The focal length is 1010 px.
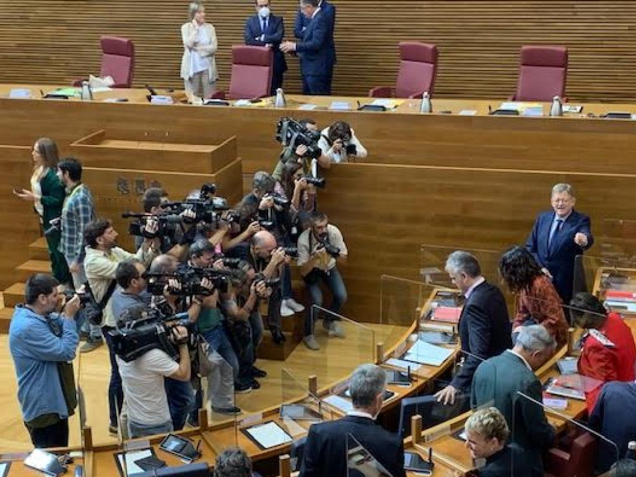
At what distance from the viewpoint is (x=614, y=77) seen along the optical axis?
10388 mm

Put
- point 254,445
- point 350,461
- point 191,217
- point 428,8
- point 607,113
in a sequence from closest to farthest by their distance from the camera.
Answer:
point 350,461
point 254,445
point 191,217
point 607,113
point 428,8

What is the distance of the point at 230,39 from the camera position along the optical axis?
11.3m

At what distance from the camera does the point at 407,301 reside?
6.88m

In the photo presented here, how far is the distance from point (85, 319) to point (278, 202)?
166 centimetres

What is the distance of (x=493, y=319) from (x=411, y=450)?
2.69 ft

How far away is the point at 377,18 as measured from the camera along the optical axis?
1084 centimetres

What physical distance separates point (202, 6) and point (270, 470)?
6272 millimetres

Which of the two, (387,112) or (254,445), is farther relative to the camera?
(387,112)

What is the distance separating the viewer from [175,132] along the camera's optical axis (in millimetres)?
8696

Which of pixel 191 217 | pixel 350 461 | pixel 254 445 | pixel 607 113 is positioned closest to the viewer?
pixel 350 461

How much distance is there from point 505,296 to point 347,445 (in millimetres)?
3496

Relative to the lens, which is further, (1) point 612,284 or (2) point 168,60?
(2) point 168,60

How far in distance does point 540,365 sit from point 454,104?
3.75 m

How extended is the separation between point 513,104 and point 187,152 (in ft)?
9.30

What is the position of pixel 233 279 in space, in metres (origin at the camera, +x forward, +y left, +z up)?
(5.90, 0.49, -0.24)

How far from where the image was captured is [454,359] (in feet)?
19.0

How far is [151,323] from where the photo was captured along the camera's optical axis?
15.4ft

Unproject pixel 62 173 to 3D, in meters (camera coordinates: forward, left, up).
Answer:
(7.33, 1.85, 0.47)

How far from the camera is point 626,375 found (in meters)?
5.14

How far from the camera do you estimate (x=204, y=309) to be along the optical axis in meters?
5.90

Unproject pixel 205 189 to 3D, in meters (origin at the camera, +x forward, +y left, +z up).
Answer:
(6.66, 0.74, 0.32)

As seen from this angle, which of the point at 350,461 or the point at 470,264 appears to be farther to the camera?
the point at 470,264
